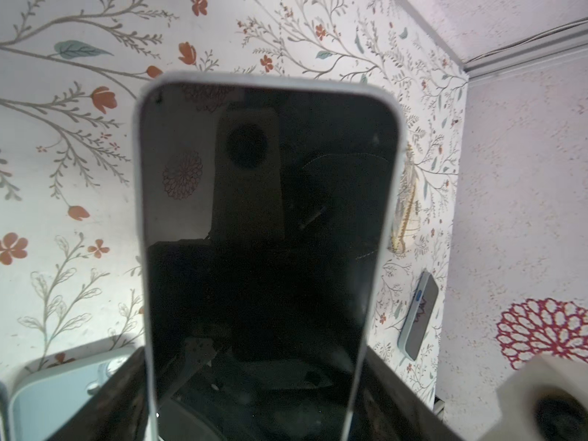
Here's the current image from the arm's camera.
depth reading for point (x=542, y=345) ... 56.4 cm
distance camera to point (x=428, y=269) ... 50.9 cm
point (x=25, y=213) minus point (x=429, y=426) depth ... 6.0 cm
